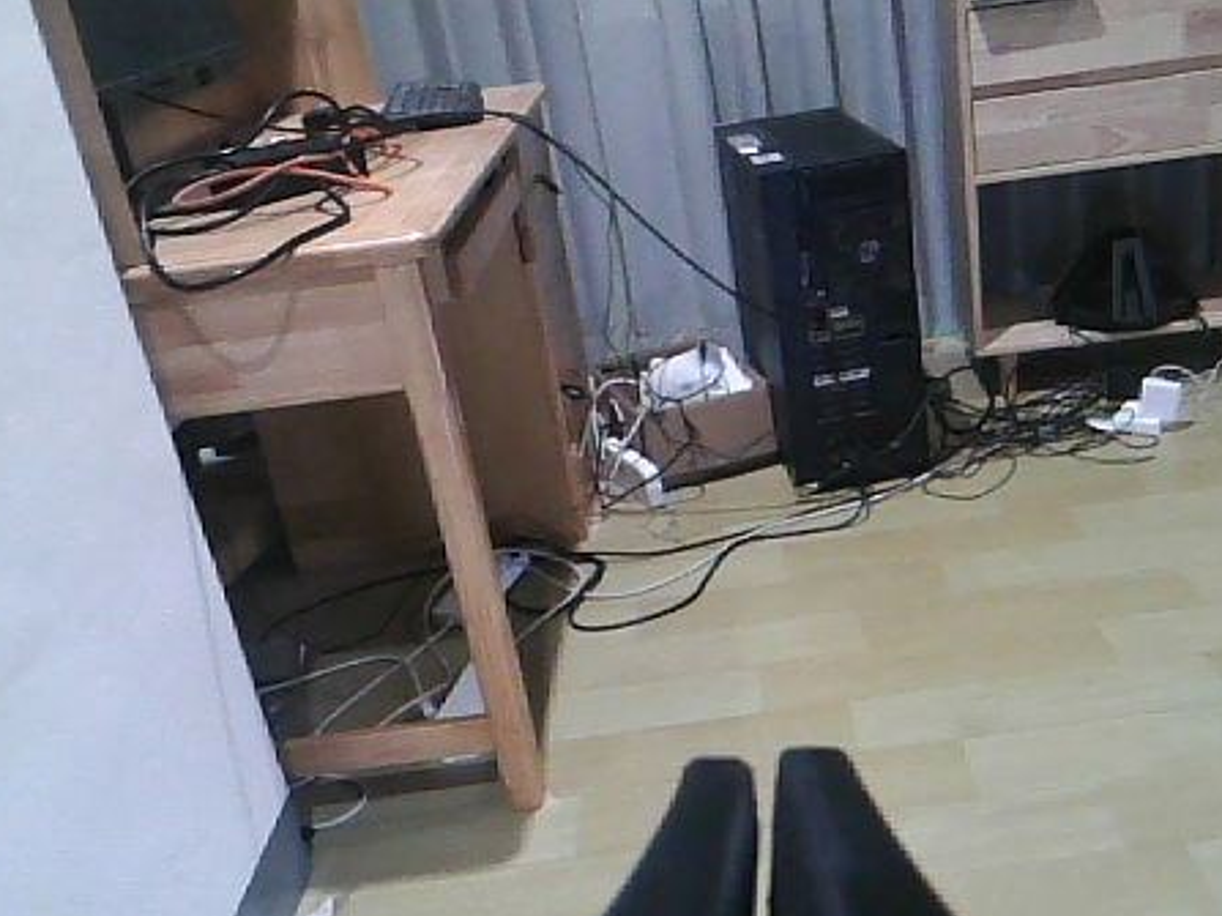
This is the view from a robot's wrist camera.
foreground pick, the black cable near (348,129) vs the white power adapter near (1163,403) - the black cable
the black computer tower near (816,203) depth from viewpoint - 2235 mm
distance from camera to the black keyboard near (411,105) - 2096 mm
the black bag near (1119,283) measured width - 235 mm
